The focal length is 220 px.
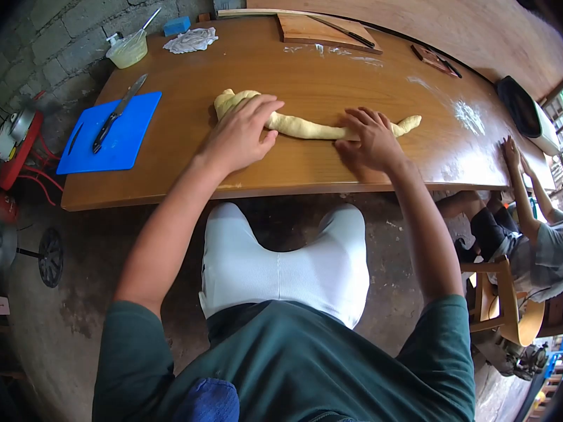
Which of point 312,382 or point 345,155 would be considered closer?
point 312,382

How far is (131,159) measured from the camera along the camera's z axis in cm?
38.5

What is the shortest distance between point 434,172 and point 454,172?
91 millimetres

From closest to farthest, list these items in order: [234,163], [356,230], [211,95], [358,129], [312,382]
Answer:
[312,382] → [234,163] → [358,129] → [211,95] → [356,230]

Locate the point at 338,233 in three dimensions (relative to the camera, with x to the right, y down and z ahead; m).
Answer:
(0.167, 0.065, 0.623)

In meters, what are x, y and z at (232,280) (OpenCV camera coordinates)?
(-0.129, 0.182, 0.540)

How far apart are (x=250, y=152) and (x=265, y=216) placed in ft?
2.67

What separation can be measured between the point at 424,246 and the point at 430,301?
98 mm

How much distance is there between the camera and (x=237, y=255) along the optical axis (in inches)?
22.79

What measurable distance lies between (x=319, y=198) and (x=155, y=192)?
0.96 m

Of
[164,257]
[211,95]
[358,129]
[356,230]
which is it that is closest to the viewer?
[164,257]

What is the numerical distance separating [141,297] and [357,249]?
561 mm

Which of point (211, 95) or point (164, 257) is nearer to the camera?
point (164, 257)

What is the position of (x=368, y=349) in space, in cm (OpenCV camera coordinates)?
(13.8, 22.0, 27.2)

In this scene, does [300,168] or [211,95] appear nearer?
[300,168]

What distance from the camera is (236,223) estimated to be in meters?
0.66

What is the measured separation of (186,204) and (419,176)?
0.39 metres

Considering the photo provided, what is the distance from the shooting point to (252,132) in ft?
1.01

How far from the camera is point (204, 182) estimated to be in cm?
29.4

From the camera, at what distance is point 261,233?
111.4 cm

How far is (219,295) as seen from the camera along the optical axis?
0.52 metres

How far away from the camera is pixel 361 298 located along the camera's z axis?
56.4 centimetres

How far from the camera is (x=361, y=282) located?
59.3 cm
